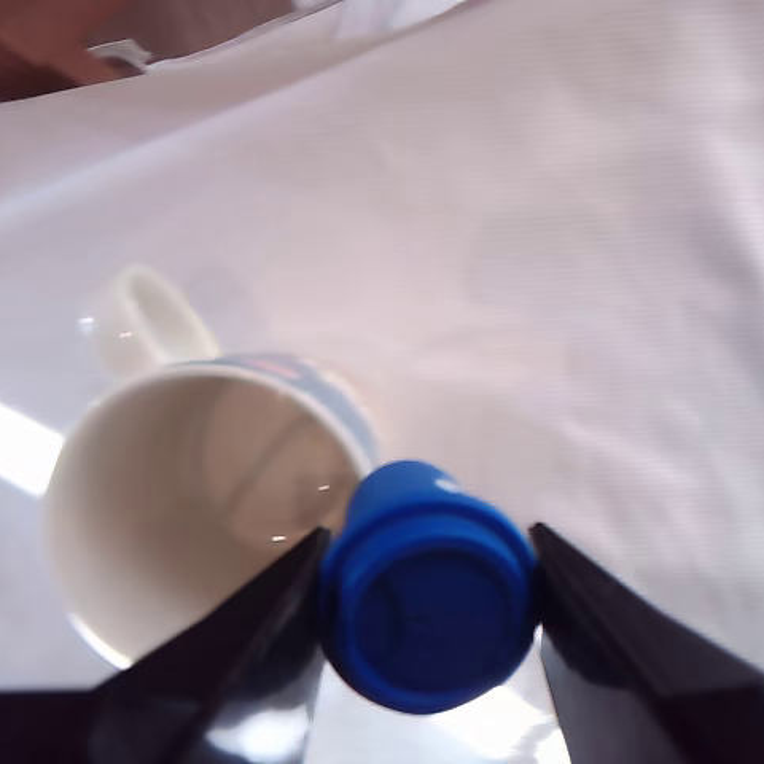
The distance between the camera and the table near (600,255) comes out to 24cm.
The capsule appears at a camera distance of 10cm.
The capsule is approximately 3cm in width.
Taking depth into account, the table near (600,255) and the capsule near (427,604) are 17cm apart.
